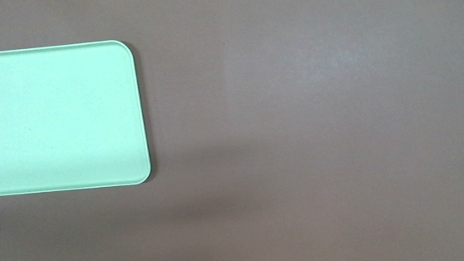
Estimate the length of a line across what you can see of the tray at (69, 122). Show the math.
Physical size ≈ 26.6 cm
Edge pixels: (61, 46), (73, 188)
Apparent size = √((73 - 61)² + (188 - 46)²) = 143 px
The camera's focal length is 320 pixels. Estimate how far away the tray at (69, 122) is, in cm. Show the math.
Depth = focal length · physical size / apparent size = 320 · 26.6 / 143 = 59.5 cm
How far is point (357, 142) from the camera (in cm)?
60.2
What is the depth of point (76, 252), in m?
0.664
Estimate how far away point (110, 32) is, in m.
0.572
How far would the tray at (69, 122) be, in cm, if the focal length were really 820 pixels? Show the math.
Depth = focal length · physical size / apparent size = 820 · 26.6 / 143 = 152.5 cm
